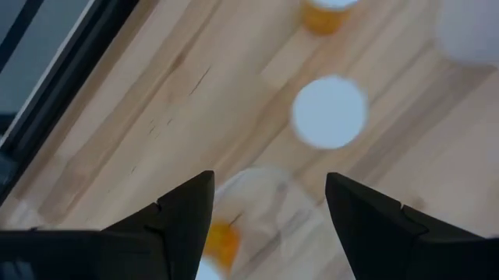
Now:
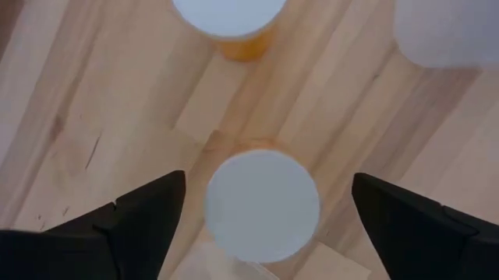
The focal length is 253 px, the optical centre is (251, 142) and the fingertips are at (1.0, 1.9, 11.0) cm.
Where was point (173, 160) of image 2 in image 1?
[253, 99]
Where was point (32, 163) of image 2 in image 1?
[155, 84]
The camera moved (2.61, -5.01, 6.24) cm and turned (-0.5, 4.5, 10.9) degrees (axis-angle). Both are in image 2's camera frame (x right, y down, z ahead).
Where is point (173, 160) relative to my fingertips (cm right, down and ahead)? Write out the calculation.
Match in image 1: (253, 99)
Lens distortion: small
With the camera's turn undone = (253, 99) rotated by (0.5, -4.5, -10.9) degrees = (225, 99)
Disparity in y = 99 - 160 = -61 px
Pixels from centre = 99 - 142 = -43 px
Depth = (focal length · move down - pixels from centre · move ahead) / disparity = (253 · (-5.01) - (-43) · 6.24) / (-61) = (-1267.53 - (-268.32)) / (-61) = -999.21 / (-61) = 16.4 cm
Right of the camera = (x - centre x) · depth / focal length = (173 - 251) · 16.4 / 253 = -5.1 cm
Down from the camera = (y - centre y) · depth / focal length = (160 - 142) · 16.4 / 253 = 1.2 cm
Offset = (right, down, depth) - fingertips = (-5.1, 1.2, 16.4) - (1.0, 1.9, 11.0) = (-6.1, -0.7, 5.4) cm
Between the fingers? no
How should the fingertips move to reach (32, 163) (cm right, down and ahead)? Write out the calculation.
Match in image 1: (155, 84)
Lens distortion: small
With the camera's turn undone = (155, 84) rotated by (0.5, -4.5, -10.9) degrees = (121, 101)
Disparity in x = 121 - 32 = 89 px
Pixels from centre = 121 - 251 = -130 px
Depth = (focal length · move right - pixels from centre · move ahead) / disparity = (253 · 2.61 - (-130) · 6.24) / 89 = (660.33 - (-811.2)) / 89 = 1471.53 / 89 = 16.5 cm
Right of the camera ≈ -14.5 cm
Down from the camera ≈ 1.4 cm
Offset = (right, down, depth) - fingertips = (-14.5, 1.4, 16.5) - (1.0, 1.9, 11.0) = (-15.5, -0.5, 5.5) cm
Between the fingers? no
